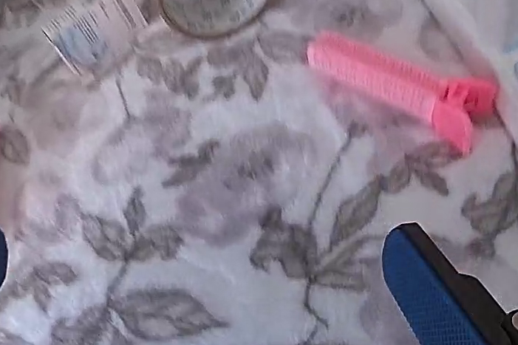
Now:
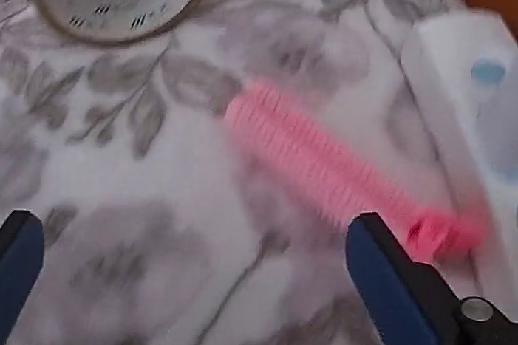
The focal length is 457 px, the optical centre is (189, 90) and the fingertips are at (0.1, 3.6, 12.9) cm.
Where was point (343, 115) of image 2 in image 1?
[389, 43]
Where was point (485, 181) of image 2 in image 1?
[489, 57]
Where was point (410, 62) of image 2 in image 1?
out of view
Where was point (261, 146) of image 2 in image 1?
[337, 73]
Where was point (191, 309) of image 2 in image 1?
[309, 182]
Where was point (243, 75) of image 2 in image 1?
[315, 33]
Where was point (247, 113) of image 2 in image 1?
[320, 50]
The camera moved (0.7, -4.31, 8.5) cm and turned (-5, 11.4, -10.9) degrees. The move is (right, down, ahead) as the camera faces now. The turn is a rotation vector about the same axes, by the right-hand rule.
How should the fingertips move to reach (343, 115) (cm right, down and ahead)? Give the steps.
Same point in image 1: (389, 43)
Lens distortion: significant, but it mostly cancels in the depth
With the camera's turn undone = (389, 43) rotated by (5, -11.4, 10.9) degrees = (298, 35)
Disparity in y = 35 - 115 = -80 px
Pixels from centre = 35 - 90 = -55 px
Depth = (focal length × move down - pixels from centre × move ahead) / disparity = (457 × (-4.31) - (-55) × 8.5) / (-80) = (-1969.67 - (-467.5)) / (-80) = -1502.17 / (-80) = 18.8 cm
Right of the camera ≈ 6.6 cm
Down from the camera ≈ 1.1 cm
From the fingertips = (right, down, depth) - fingertips = (6.6, 1.1, 18.8) - (0.1, 3.6, 12.9) = (6.5, -2.5, 5.9) cm
Is that point where the fingertips would close? no
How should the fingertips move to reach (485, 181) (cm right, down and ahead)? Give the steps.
Same point in image 1: (489, 57)
Lens distortion: too large to triangulate
Estimated depth ≈ 13.5 cm
Right of the camera ≈ 10.5 cm
Down from the camera ≈ 3.2 cm
From the fingertips = (right, down, depth) - fingertips = (10.5, 3.2, 13.5) - (0.1, 3.6, 12.9) = (10.4, -0.4, 0.6) cm
Is that point where the fingertips would close? no
